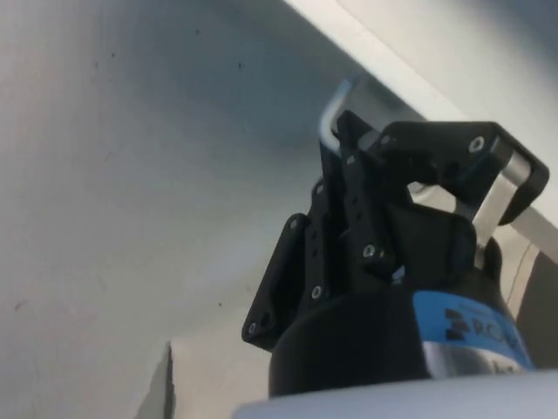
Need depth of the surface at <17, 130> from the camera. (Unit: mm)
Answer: 478
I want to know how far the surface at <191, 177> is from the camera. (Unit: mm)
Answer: 521
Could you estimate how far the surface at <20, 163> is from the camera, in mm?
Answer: 487
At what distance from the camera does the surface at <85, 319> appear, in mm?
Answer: 544
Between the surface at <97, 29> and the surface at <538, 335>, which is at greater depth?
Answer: surface at <538, 335>
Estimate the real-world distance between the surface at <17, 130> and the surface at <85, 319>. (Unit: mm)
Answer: 196
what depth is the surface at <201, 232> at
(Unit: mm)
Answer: 540
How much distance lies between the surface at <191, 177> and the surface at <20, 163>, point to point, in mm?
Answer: 153
